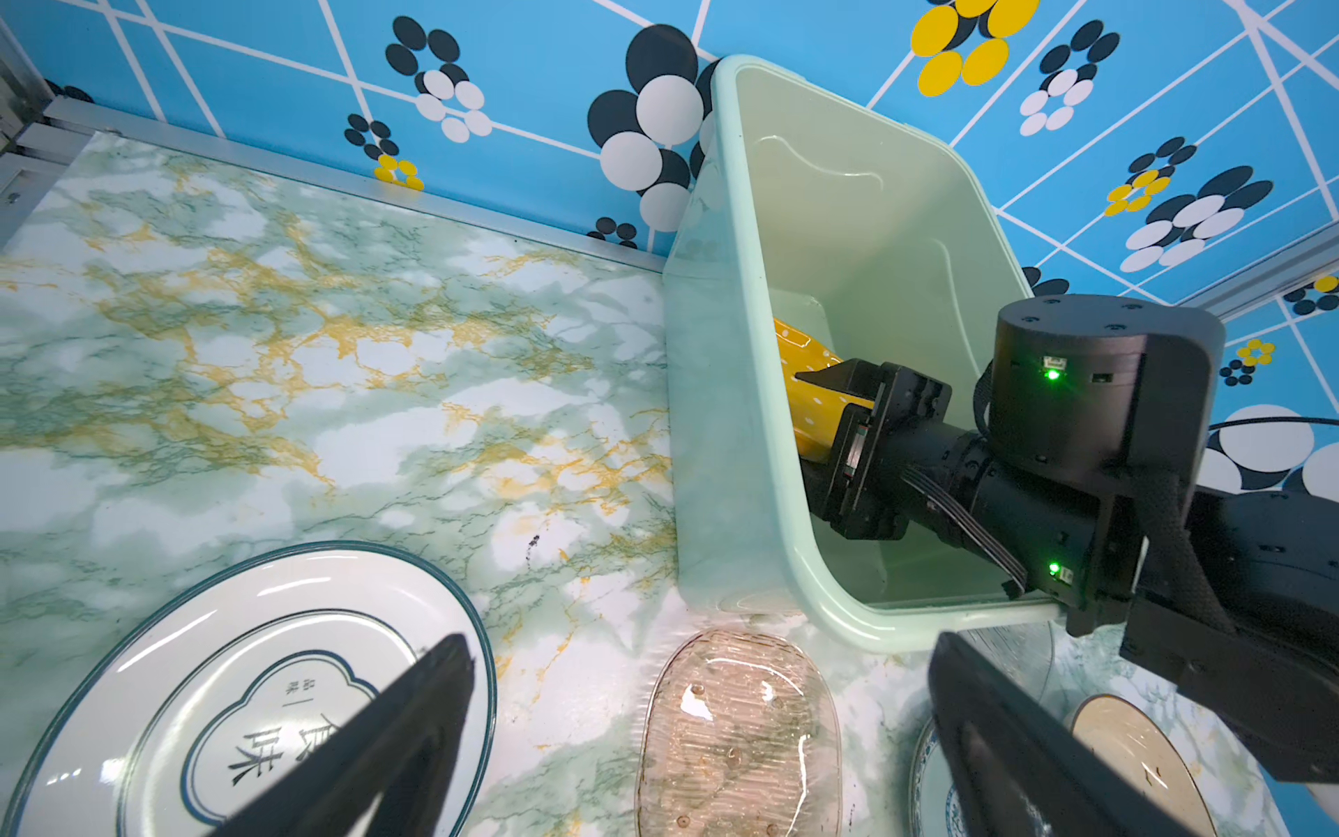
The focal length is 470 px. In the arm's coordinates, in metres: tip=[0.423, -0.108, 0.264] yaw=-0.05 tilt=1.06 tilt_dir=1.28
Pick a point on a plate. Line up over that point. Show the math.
Plate: pixel (262, 658)
Where the gripper would land: (535, 682)
Offset right in the picture ≈ -0.141 m
Offset up in the picture ≈ 0.011 m
Picture right, in the arm's axes = (cos(yaw), sin(yaw)) = (cos(-0.05), sin(-0.05)) = (0.999, -0.050)
Picture up, in the arm's axes = (-sin(yaw), cos(yaw)) = (0.050, 0.999)
Move = offset right × picture right + offset up × picture up = -0.141 × (0.999, -0.050) + 0.011 × (0.050, 0.999) = (-0.140, 0.018) m
Target = tip + move = (0.423, -0.108) + (-0.140, 0.018) = (0.283, -0.090) m
Distance to move = √((-0.140)² + 0.018²) = 0.141 m
Already lined up (within 0.02 m)? 0.141 ≥ 0.02, so no
